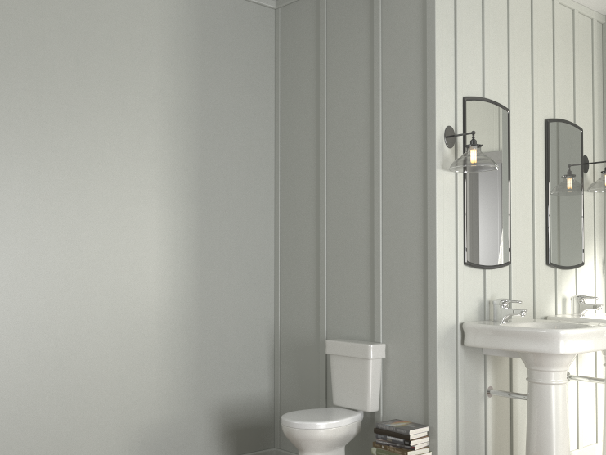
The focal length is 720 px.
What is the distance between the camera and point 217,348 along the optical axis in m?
4.02

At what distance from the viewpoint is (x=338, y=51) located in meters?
4.03

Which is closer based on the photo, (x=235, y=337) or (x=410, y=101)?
(x=410, y=101)

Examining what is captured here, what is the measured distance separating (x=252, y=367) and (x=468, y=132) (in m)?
1.78

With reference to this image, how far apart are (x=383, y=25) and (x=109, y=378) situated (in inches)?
89.8

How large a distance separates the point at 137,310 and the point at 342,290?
110 centimetres

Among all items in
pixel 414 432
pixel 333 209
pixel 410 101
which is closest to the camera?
pixel 414 432

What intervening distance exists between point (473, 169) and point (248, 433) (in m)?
1.95

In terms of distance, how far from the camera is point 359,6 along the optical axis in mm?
3928

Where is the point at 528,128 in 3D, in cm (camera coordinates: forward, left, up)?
(412, -125, 55)

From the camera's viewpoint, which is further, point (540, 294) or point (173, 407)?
point (540, 294)

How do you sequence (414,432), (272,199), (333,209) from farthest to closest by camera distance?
(272,199) → (333,209) → (414,432)

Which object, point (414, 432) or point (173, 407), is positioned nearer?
point (414, 432)

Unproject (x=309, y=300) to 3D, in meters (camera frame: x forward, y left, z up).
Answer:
(4.12, -0.04, -0.42)

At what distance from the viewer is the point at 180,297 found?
3.87 meters

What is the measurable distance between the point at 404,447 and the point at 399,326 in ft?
1.93

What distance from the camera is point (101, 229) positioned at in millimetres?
3566

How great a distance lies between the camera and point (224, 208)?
410 centimetres

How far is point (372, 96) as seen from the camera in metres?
3.83

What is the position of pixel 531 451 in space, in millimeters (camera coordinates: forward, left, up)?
(3465, -1083, -1062)

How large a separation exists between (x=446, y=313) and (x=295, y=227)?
1093 mm

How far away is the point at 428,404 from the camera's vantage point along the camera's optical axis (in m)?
3.48

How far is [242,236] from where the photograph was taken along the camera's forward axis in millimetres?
4180
